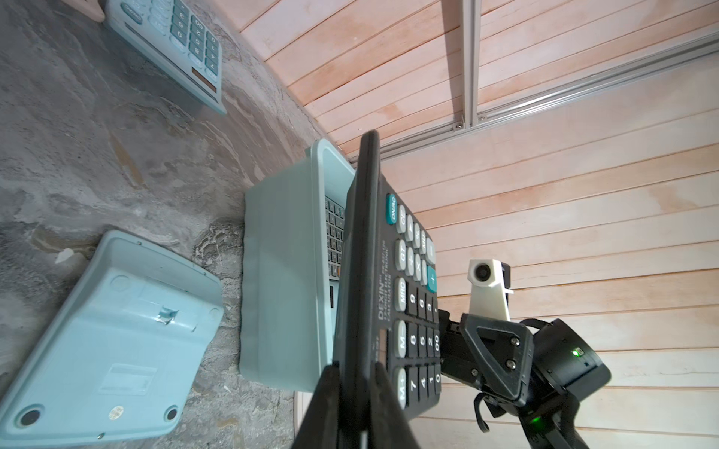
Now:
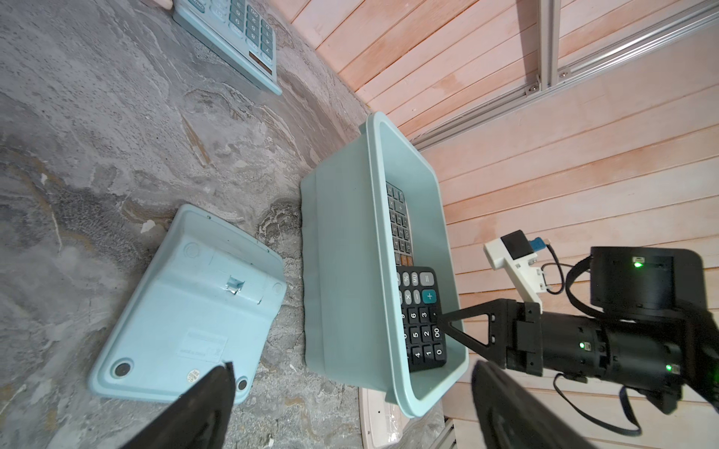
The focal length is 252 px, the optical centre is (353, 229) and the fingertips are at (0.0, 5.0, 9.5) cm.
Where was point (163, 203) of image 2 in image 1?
[84, 229]
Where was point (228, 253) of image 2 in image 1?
[161, 282]
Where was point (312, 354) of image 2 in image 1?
[247, 363]
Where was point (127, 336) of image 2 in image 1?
[36, 380]
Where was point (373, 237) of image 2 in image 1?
[310, 262]
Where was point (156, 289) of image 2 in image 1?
[74, 326]
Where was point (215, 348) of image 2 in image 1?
[142, 381]
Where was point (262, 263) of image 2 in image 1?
[198, 289]
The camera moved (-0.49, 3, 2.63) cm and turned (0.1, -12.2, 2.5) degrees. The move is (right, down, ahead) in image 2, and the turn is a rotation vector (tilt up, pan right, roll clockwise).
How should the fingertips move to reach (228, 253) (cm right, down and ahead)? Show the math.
Same point in image 1: (161, 282)
Lens distortion: small
With the camera's turn undone = (161, 282) rotated by (-0.1, 12.2, -2.5) degrees = (237, 282)
Parallax in y = 282 - 253 = 29 px
Pixels from centre = 282 - 229 = 53 px
Depth = (focal length * move down - pixels from centre * move ahead) / parallax = (252 * 3 - 53 * 2.63) / 29 = (756 - 139.39) / 29 = 616.61 / 29 = 21.3 cm
Right of the camera = (x - centre x) * depth / focal length = (228 - 353) * 21.3 / 252 = -10.6 cm
Down from the camera = (y - centre y) * depth / focal length = (253 - 229) * 21.3 / 252 = 2.0 cm
Offset = (right, down, depth) - fingertips = (-10.6, 2.0, 21.3) - (0.0, 5.0, 9.5) = (-10.6, -3.0, 11.8) cm
If I closed now, would that point be between the fingertips? no
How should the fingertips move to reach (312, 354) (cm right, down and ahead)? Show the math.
Same point in image 1: (247, 363)
Lens distortion: small, but non-square pixels can throw off triangulation
Estimated depth ≈ 28.5 cm
Right of the camera ≈ -4.6 cm
Down from the camera ≈ 13.2 cm
Offset = (right, down, depth) - fingertips = (-4.6, 13.2, 28.5) - (0.0, 5.0, 9.5) = (-4.6, 8.2, 19.0) cm
If I closed now, would that point be between the fingertips? no
